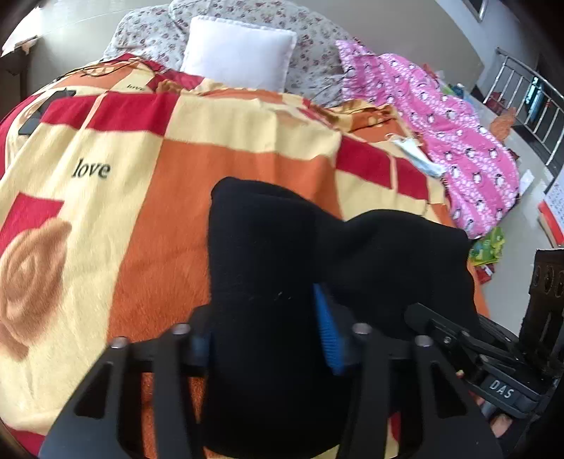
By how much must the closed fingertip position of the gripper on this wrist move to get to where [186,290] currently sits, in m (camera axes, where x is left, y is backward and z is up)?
(0.060, -0.012, -0.008)

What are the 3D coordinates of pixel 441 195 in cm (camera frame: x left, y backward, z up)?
(-38.8, -37.8, 8.1)

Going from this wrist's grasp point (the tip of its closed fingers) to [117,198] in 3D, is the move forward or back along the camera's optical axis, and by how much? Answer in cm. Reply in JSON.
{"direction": "forward", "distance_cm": 3.4}

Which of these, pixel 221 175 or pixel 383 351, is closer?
pixel 383 351

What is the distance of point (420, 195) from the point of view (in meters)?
0.356

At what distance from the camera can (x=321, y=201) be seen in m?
0.236

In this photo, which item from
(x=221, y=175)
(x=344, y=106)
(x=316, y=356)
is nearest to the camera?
(x=316, y=356)

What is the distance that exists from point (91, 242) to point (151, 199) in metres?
0.070

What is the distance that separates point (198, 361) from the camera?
69 millimetres

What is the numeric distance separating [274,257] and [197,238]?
0.086 metres

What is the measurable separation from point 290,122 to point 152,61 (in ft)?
2.101

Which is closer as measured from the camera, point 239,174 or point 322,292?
point 322,292

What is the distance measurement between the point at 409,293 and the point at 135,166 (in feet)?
0.882

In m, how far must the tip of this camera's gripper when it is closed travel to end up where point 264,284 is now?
0.030

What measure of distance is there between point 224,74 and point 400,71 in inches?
38.90

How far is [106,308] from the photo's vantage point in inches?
4.38

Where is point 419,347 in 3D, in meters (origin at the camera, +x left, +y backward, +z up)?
(-0.057, -0.060, -0.045)

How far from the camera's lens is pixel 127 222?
157mm

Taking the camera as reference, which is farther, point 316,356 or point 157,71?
point 157,71

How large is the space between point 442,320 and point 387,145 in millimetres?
561

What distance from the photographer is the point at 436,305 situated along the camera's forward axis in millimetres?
120

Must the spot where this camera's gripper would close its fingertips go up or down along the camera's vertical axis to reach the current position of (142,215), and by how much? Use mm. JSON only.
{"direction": "up", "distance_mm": 48}

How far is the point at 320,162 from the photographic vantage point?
25.3 centimetres

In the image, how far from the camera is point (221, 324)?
8.7cm

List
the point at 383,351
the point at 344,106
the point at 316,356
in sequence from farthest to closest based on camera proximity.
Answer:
the point at 344,106, the point at 316,356, the point at 383,351

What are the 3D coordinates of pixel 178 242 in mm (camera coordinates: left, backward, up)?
(74, -164, -9)

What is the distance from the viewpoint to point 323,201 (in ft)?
0.791
